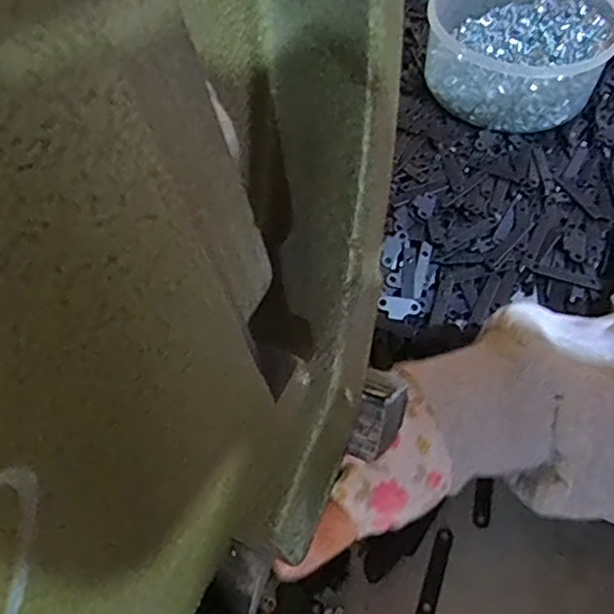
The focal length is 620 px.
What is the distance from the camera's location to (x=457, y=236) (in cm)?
44.0

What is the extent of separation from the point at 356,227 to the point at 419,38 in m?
0.50

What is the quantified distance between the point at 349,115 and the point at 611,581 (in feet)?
0.96

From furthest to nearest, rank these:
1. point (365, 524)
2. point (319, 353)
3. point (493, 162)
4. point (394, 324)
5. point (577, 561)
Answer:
point (493, 162)
point (394, 324)
point (577, 561)
point (365, 524)
point (319, 353)

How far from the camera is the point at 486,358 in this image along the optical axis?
0.957ft

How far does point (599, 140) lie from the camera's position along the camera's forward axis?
49.2cm

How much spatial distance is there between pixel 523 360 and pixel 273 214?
17.4 cm

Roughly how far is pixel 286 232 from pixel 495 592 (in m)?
0.26

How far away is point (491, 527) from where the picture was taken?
0.34 meters

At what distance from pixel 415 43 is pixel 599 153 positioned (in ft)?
0.67

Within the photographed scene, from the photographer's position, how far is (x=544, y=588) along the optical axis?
0.32 metres

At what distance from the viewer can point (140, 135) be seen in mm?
131

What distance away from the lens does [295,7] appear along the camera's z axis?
132mm

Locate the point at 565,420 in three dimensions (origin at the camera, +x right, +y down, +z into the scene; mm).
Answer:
(111, 48, 269)

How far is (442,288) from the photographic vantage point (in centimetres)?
42.5

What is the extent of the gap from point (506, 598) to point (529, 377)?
0.412ft

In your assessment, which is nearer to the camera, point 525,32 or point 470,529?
point 470,529

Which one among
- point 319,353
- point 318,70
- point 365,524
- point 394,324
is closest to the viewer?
point 318,70

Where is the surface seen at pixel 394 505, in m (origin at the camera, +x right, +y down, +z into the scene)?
(0.037, 0.085, 0.271)

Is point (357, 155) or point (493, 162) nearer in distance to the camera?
point (357, 155)

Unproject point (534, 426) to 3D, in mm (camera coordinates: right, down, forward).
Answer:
(99, 52, 273)

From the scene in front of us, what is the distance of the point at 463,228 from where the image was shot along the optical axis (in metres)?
0.44

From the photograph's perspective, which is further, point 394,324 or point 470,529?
point 394,324
